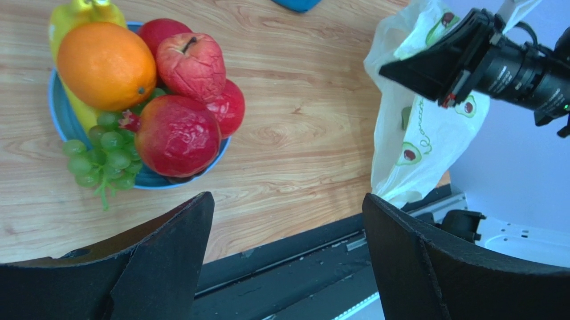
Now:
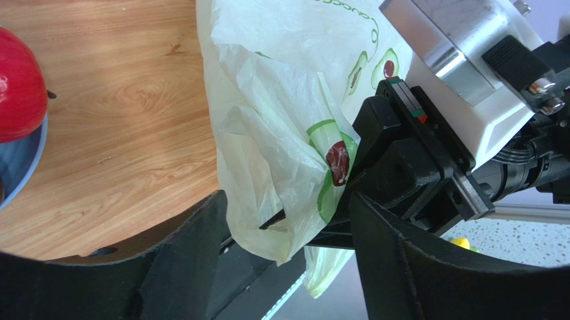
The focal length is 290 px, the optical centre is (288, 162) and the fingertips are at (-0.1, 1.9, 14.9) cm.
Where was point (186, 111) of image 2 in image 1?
[295, 150]
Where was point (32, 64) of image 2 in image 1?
[242, 100]
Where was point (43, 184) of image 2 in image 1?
[213, 172]
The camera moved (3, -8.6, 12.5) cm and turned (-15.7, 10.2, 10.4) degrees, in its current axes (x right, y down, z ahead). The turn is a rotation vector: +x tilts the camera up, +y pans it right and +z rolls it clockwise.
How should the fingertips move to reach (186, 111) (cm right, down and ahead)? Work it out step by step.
Match in image 1: (295, 150)
Lens distortion: small
Corrected for the turn = (295, 150) rotated by (15.7, -10.2, -10.4) degrees = (232, 71)
Shift in x = 232 - 186 = 46 px
Pixels from centre = 232 - 288 = -56 px
Depth = (focal length * move right - pixels from centre * move ahead) / shift = (290 * 3 - (-56) * 12.5) / 46 = (870 - (-700)) / 46 = 1570 / 46 = 34.1 cm
Right of the camera = (x - centre x) * depth / focal length = (186 - 288) * 34.1 / 290 = -12.0 cm
Down from the camera = (y - centre y) * depth / focal length = (111 - 162) * 34.1 / 290 = -6.0 cm
Offset = (right, down, depth) - fingertips = (-12.0, -6.0, 34.1) - (-0.1, 1.9, 14.9) = (-11.9, -7.9, 19.2) cm
Would closing now pinch that exact spot? no
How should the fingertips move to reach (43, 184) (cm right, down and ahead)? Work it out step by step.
Match in image 1: (213, 172)
Lens distortion: small
Corrected for the turn = (213, 172) rotated by (15.7, -10.2, -10.4) degrees = (148, 109)
Shift in x = 148 - 43 = 105 px
Pixels from centre = 148 - 288 = -140 px
Depth = (focal length * move right - pixels from centre * move ahead) / shift = (290 * 3 - (-140) * 12.5) / 105 = (870 - (-1750)) / 105 = 2620 / 105 = 25.0 cm
Right of the camera: about -21.4 cm
Down from the camera: about 1.9 cm
Offset = (right, down, depth) - fingertips = (-21.4, 1.9, 25.0) - (-0.1, 1.9, 14.9) = (-21.3, 0.0, 10.1) cm
Would closing now pinch that exact spot? no
